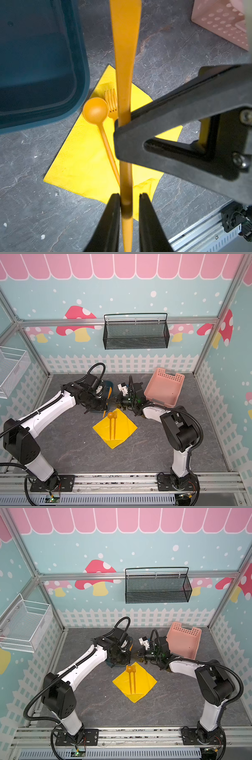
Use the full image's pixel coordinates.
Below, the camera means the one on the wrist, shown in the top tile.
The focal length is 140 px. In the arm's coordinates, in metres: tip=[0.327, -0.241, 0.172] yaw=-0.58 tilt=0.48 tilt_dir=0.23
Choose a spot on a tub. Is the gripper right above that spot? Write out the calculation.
Tub: pixel (85, 65)
Going straight down, the gripper lands at: (128, 203)
Offset right in the image: about -0.018 m
Offset up in the image: about 0.102 m
Image right, in the arm's axes = (cos(yaw), sin(yaw)) = (cos(-0.58), sin(-0.58)) = (0.836, -0.548)
Image up, in the arm's axes = (-sin(yaw), cos(yaw)) = (0.548, 0.836)
Move = offset right * image right + offset up * image up = -0.018 * (0.836, -0.548) + 0.102 * (0.548, 0.836) = (0.041, 0.095) m
Target = tip + move = (0.327, -0.241) + (0.041, 0.095) = (0.368, -0.146) m
Length of the move = sqrt(0.041^2 + 0.095^2) = 0.103 m
Lined up (within 0.02 m)? 0.103 >= 0.02, so no
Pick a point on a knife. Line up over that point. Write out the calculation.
Knife: pixel (124, 65)
Going straight down, the gripper lands at: (128, 203)
Offset right in the image: about -0.009 m
Offset up in the image: about 0.078 m
Image right, in the arm's axes = (cos(yaw), sin(yaw)) = (cos(-0.58), sin(-0.58)) = (0.836, -0.548)
Image up, in the arm's axes = (-sin(yaw), cos(yaw)) = (0.548, 0.836)
Move = offset right * image right + offset up * image up = -0.009 * (0.836, -0.548) + 0.078 * (0.548, 0.836) = (0.035, 0.070) m
Target = tip + move = (0.327, -0.241) + (0.035, 0.070) = (0.362, -0.171) m
Length of the move = sqrt(0.035^2 + 0.070^2) = 0.078 m
Already lined up (within 0.02 m)? 0.078 >= 0.02, so no
